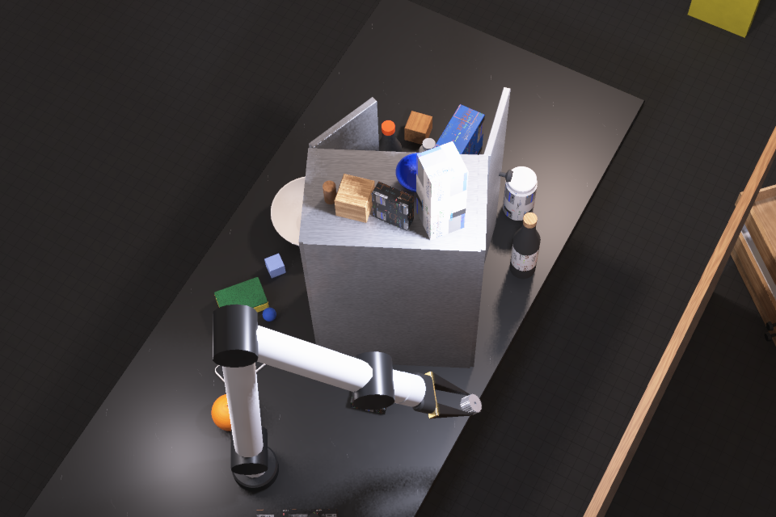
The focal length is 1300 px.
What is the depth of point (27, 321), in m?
3.83
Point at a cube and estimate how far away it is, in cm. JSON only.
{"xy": [275, 266], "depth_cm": 298.9}
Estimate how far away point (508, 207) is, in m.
3.04
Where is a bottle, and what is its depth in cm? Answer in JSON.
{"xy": [525, 248], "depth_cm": 287.5}
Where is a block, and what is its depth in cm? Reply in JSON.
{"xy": [354, 198], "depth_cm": 239.7}
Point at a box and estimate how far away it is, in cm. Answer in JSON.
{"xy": [441, 190], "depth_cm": 227.3}
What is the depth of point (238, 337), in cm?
214.5
